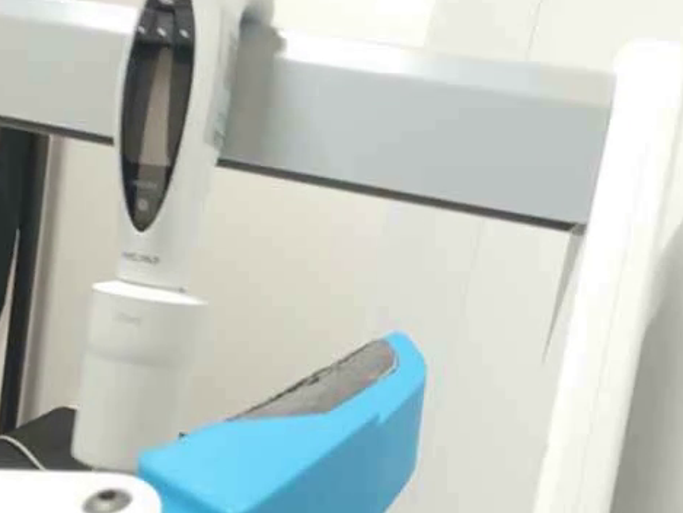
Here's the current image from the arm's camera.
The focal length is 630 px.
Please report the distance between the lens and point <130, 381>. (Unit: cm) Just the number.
19.0
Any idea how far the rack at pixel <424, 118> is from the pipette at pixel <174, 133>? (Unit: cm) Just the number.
8.2
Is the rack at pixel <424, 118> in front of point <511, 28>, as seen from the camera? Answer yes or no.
Yes
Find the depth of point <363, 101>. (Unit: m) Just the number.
0.215
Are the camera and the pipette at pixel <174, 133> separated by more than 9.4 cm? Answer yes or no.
Yes
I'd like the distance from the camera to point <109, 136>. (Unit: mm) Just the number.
231
